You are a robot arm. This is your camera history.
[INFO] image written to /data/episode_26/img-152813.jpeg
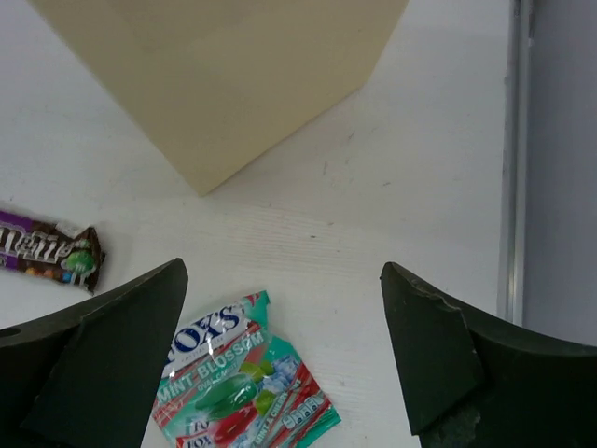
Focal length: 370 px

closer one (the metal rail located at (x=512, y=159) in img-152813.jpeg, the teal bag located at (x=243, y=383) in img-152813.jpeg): the teal bag
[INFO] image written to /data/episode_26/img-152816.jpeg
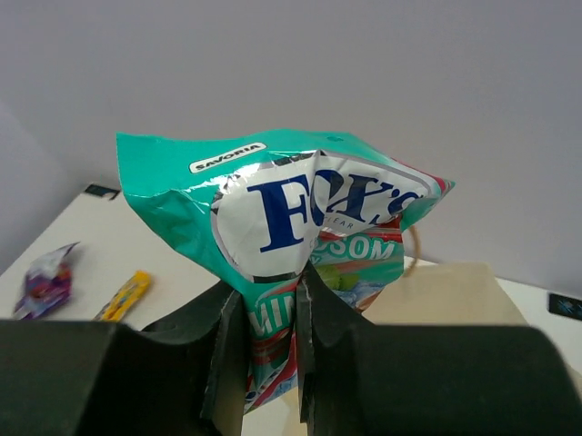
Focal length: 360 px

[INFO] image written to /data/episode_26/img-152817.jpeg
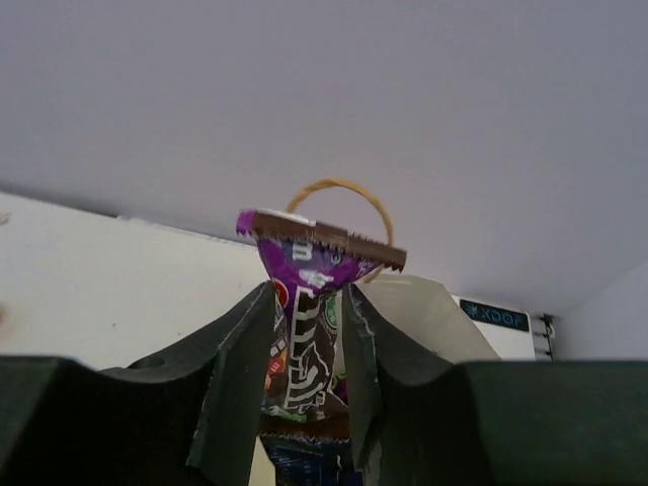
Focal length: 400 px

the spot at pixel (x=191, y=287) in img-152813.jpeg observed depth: 34.1 cm
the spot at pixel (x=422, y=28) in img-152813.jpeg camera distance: 40.4 cm
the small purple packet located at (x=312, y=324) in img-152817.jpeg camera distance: 15.4 cm
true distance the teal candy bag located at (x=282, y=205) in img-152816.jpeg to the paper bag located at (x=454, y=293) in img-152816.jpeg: 27.7 cm
